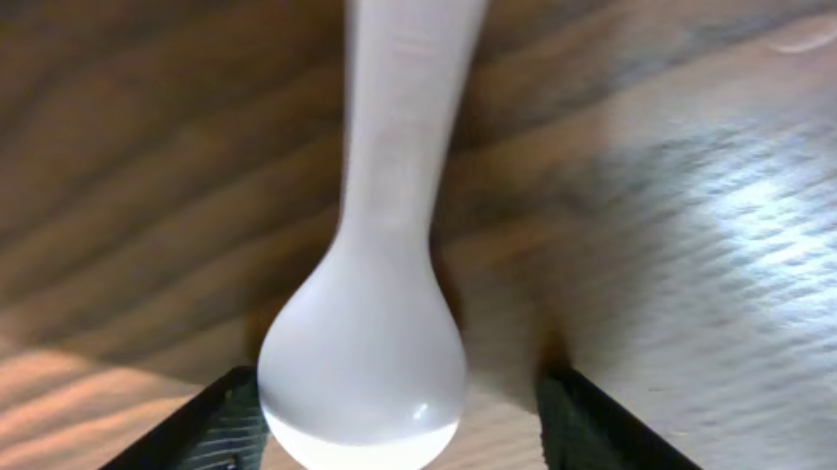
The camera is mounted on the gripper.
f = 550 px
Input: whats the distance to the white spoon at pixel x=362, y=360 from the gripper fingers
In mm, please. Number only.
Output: 14
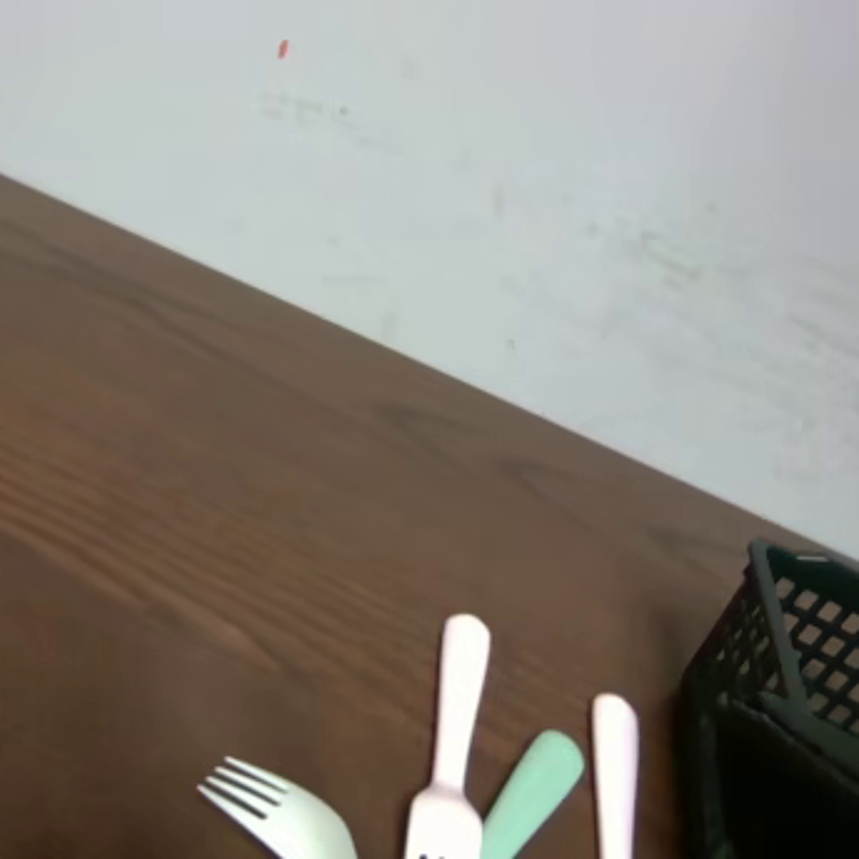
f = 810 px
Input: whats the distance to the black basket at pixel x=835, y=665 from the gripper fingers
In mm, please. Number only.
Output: 379
